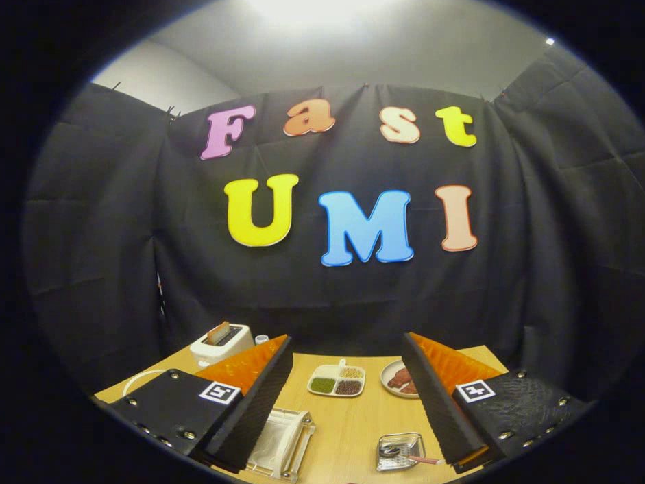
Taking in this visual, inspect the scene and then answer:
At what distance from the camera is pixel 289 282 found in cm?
83.2

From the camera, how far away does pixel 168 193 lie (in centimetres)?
86.4

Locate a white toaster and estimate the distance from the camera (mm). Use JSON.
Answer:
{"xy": [222, 341], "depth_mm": 523}

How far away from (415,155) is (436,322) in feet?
2.60

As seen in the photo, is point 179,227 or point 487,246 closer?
point 487,246

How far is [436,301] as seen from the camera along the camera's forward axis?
0.78 meters

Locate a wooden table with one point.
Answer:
(345, 419)

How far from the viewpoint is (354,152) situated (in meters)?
0.82

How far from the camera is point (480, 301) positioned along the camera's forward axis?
0.74m

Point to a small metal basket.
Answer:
(402, 443)

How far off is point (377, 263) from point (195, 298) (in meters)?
0.79

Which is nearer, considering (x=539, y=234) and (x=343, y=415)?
(x=343, y=415)

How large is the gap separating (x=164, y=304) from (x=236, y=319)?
1.387 ft

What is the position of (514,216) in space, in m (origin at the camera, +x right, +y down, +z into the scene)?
(0.801, -0.138, 0.687)

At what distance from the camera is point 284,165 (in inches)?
33.14

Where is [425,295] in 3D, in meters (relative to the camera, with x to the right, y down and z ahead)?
(0.397, 0.241, 0.786)

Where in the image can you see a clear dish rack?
[297,440]

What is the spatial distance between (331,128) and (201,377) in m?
0.98

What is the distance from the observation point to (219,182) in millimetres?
855

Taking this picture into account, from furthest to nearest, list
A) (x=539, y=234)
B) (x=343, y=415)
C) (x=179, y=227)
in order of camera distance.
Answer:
(x=179, y=227) → (x=539, y=234) → (x=343, y=415)

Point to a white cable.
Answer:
(147, 372)

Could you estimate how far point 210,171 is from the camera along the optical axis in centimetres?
85.9
